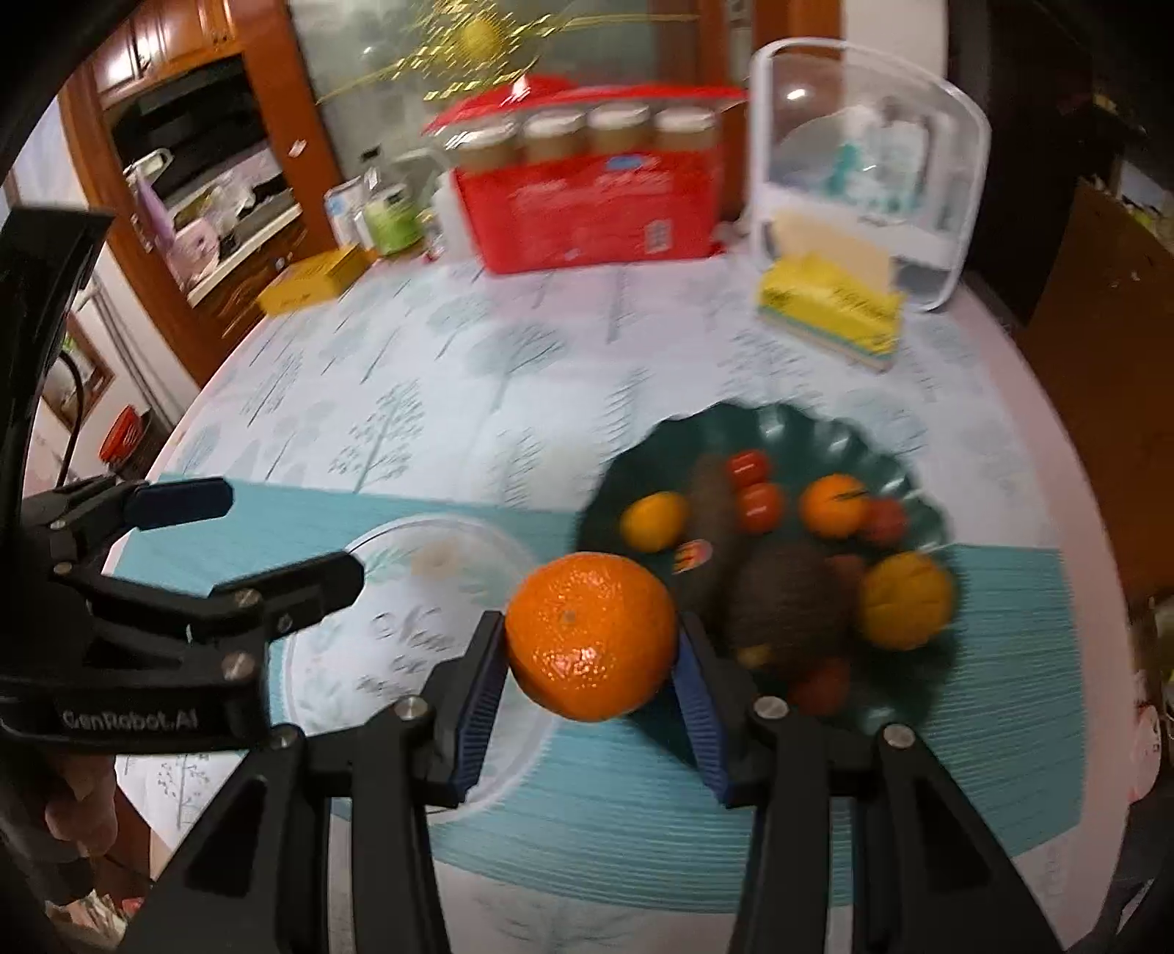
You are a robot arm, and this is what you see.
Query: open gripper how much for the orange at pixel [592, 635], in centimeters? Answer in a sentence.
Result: The true width of the orange at pixel [592, 635] is 4.3 cm.
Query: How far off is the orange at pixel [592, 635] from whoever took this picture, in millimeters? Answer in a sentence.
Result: Along the camera's viewing axis, the orange at pixel [592, 635] is 101 mm out.
